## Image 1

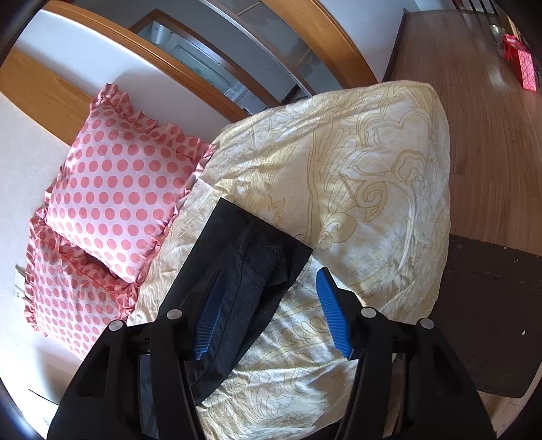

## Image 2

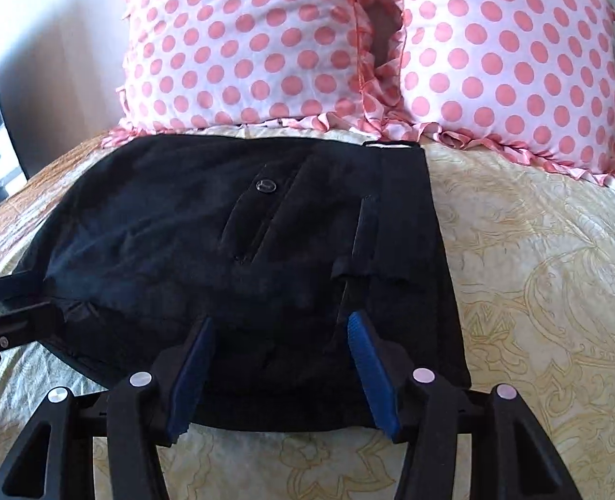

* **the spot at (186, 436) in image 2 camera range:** 11 cm
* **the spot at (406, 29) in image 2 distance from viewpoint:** 32 cm
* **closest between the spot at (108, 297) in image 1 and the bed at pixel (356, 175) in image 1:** The bed at pixel (356, 175) in image 1
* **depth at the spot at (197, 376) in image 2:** 9 cm
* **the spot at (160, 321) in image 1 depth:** 7 cm
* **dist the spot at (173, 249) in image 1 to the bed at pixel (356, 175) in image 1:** 34 cm
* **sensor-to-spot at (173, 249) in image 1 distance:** 36 cm
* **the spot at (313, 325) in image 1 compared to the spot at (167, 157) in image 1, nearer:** The spot at (313, 325) in image 1
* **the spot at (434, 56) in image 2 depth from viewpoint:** 30 cm
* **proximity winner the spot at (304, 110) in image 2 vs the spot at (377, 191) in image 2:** The spot at (377, 191) in image 2
